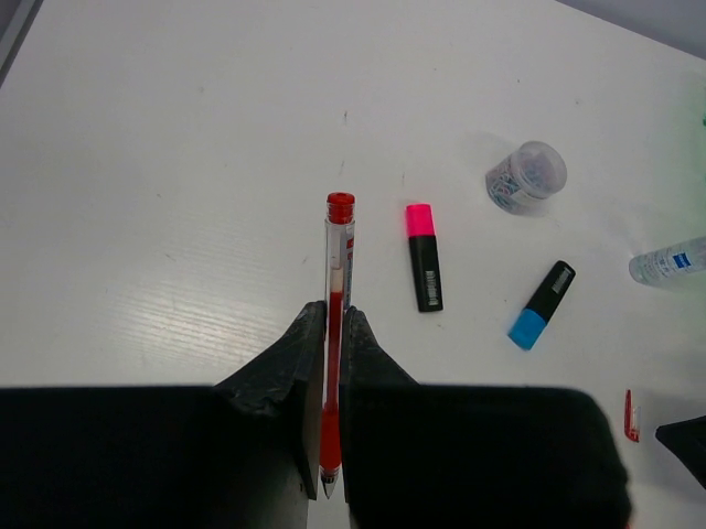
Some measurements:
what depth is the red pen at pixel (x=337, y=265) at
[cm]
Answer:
Around 12.9cm.
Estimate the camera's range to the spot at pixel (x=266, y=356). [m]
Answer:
About 0.097m.
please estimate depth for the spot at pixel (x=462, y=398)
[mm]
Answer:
The camera is 34mm from the spot at pixel (x=462, y=398).
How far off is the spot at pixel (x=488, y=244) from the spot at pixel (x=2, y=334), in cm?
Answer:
Looks like 43.0cm.
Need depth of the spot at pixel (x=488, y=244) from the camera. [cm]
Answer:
Maybe 44.6cm.
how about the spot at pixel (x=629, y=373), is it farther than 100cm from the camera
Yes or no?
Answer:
no
